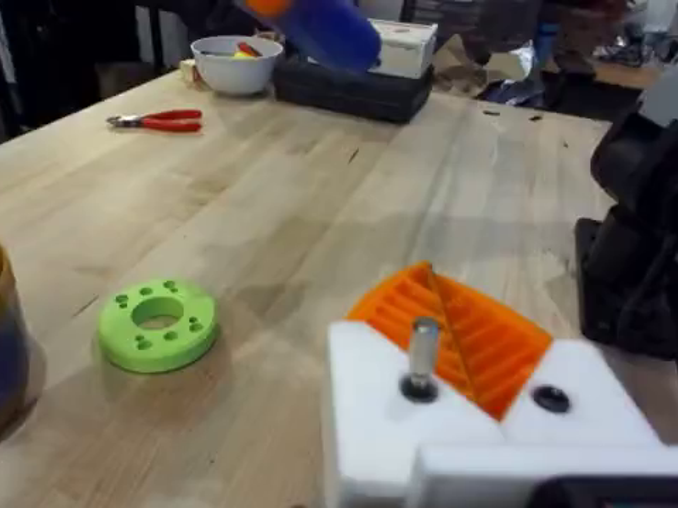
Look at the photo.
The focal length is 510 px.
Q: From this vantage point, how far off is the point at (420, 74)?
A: 80.2cm
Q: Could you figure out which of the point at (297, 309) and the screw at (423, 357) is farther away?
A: the point at (297, 309)
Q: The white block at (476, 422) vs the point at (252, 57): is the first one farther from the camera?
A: no
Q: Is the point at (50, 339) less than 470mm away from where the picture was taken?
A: yes
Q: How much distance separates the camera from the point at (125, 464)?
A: 29.8cm
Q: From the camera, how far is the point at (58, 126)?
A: 70.0cm
